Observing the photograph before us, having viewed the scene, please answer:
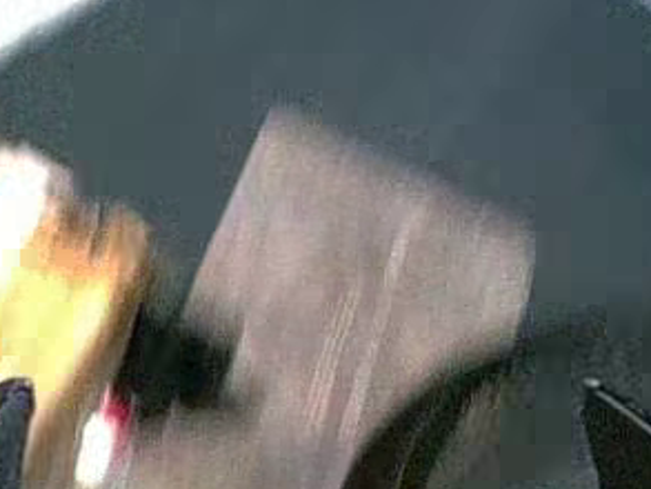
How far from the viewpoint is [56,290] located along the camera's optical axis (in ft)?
1.161

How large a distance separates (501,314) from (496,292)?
0.027m

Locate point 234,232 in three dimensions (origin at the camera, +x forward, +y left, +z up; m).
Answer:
(0.919, 0.095, 0.012)

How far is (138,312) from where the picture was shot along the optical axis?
0.395m

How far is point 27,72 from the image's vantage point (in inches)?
35.96

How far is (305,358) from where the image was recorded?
2.903 ft

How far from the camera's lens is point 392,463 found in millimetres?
410

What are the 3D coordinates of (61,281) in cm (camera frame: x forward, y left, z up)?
(35.6, 10.8, -1.5)

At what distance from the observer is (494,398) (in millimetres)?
386

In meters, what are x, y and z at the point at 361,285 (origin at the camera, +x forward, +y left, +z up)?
(0.946, -0.035, -0.044)

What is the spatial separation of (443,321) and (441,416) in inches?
22.43

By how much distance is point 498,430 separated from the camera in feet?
1.279

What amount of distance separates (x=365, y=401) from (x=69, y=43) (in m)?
0.489

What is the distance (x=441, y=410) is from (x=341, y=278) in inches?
21.56

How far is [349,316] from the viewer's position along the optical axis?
3.035 feet

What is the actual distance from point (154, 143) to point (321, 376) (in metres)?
0.297

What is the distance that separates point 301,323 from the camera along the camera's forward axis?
90.1 cm

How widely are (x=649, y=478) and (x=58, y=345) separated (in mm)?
282
